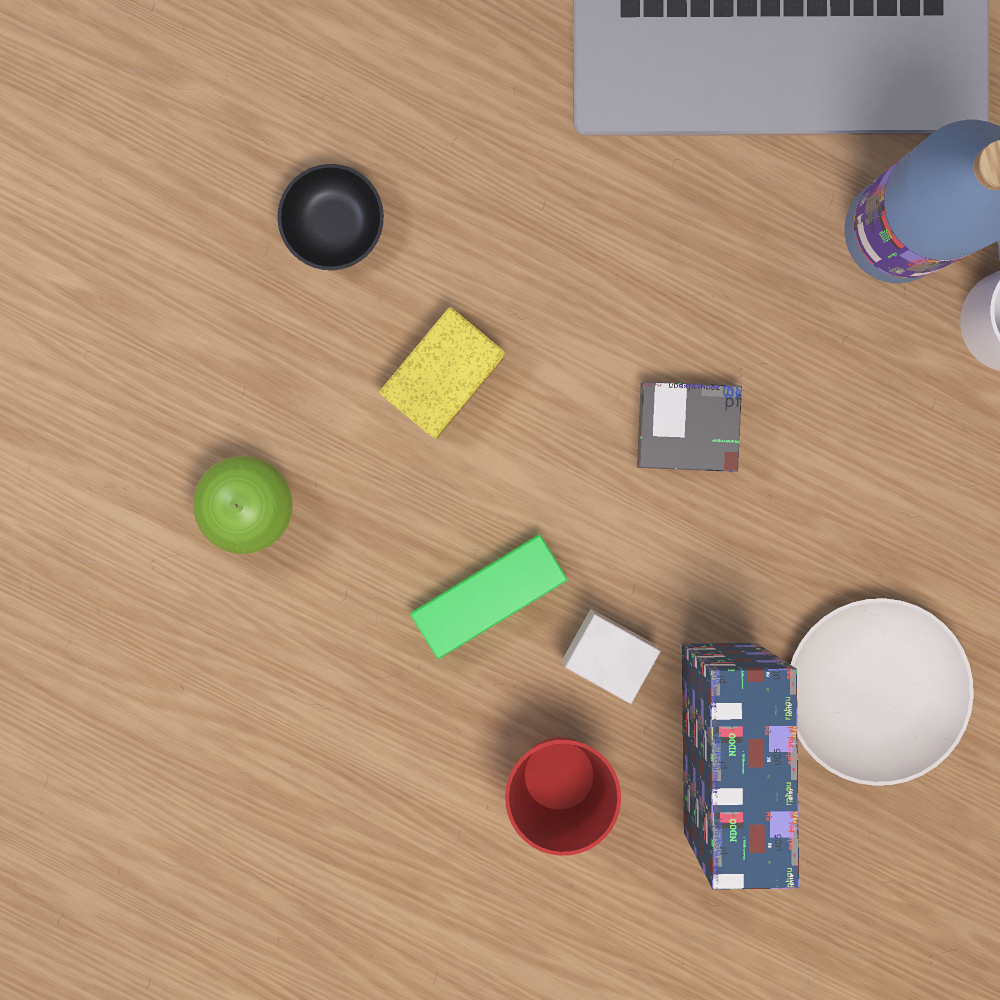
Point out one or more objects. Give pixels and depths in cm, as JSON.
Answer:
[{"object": "sponge", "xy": [442, 373], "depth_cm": 144.0}]

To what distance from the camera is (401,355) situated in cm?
147.6

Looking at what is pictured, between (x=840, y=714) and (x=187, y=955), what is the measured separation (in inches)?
22.63

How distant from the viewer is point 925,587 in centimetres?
147.7

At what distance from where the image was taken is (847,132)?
1.462 metres

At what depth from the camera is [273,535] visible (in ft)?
4.673

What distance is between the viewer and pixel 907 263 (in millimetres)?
1365

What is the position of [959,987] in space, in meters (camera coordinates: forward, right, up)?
(1.480, 0.380, -0.403)

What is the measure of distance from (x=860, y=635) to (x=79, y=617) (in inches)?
25.33

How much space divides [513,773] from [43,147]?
64.0cm

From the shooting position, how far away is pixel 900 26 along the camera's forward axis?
57.47 inches

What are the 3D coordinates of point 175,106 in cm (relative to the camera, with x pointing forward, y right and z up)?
(147.4, -26.7, 32.4)

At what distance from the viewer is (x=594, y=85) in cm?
146.1

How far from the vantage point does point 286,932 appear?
4.859 ft

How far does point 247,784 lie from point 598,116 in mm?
620
